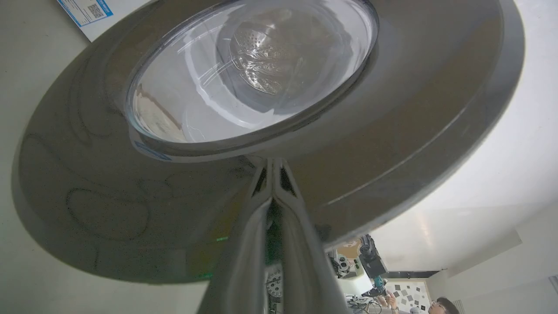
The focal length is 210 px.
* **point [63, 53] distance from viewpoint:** 0.454 m.
